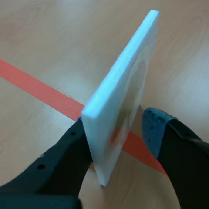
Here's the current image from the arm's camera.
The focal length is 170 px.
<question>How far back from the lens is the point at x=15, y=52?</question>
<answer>Maybe 21.2 cm.</answer>
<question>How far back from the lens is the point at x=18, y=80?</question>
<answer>Maybe 19.0 cm.</answer>
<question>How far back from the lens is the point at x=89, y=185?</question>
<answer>Maybe 13.5 cm.</answer>
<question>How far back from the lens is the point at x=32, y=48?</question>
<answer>Maybe 21.5 cm.</answer>
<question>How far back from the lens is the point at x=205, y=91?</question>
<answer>Maybe 17.8 cm.</answer>
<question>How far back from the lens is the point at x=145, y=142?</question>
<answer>Maybe 14.2 cm.</answer>
